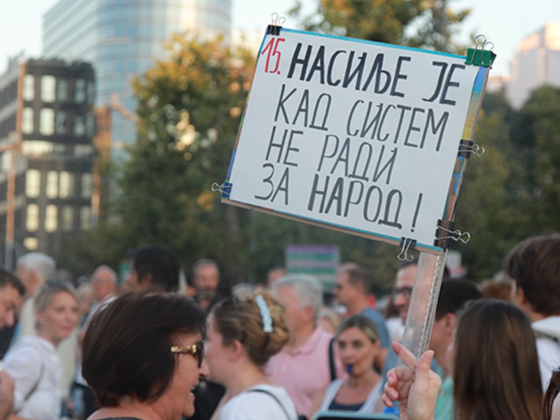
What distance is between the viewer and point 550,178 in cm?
3019

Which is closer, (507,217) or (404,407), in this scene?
(404,407)

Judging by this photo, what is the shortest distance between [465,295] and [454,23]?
53.2 ft

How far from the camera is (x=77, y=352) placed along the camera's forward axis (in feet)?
28.4

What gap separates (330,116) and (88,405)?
3.01 meters

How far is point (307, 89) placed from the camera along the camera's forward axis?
126 inches

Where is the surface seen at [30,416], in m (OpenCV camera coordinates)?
(-1.63, 1.35, 5.75)

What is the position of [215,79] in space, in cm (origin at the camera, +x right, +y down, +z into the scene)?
(-206, -414, 2786)

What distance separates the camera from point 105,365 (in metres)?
2.81

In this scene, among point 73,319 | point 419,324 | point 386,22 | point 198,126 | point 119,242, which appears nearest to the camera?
point 419,324

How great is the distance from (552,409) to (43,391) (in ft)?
15.2

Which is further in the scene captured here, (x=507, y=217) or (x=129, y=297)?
(x=507, y=217)

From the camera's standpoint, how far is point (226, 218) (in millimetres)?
36847

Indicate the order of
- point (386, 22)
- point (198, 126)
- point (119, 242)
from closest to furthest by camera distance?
point (386, 22) → point (198, 126) → point (119, 242)

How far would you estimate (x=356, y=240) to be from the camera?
4478cm

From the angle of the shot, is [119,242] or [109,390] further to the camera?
[119,242]

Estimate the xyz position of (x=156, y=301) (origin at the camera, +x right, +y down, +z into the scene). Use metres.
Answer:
(-0.42, 0.31, 2.96)

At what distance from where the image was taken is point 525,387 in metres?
3.60

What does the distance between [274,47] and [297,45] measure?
0.09 metres

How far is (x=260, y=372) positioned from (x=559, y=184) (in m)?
22.6

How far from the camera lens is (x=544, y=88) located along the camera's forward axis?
3280 cm

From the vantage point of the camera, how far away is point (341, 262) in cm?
4121

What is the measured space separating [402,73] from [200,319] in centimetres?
111
